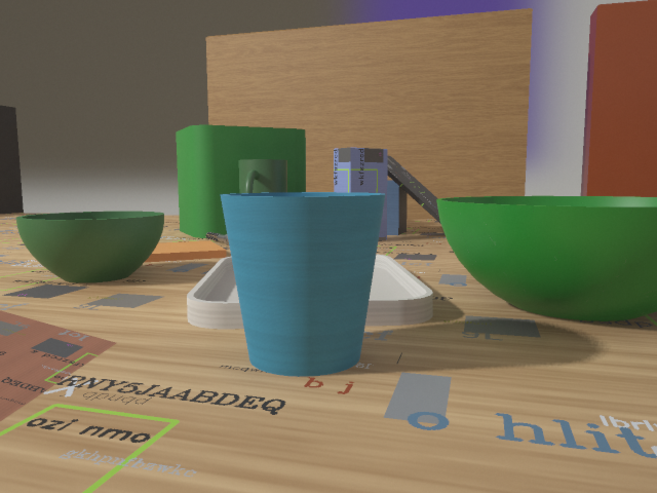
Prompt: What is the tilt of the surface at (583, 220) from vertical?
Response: 10 deg.

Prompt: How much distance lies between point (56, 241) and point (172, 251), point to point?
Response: 6.6 inches.

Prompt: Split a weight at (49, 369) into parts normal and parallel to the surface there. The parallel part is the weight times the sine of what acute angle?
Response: 15 deg.

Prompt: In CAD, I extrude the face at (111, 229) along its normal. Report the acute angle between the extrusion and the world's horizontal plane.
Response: 8 deg.

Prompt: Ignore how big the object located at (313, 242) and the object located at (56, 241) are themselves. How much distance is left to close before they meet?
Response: 7.3 inches.

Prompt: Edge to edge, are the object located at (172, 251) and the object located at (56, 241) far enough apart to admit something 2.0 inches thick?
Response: No.

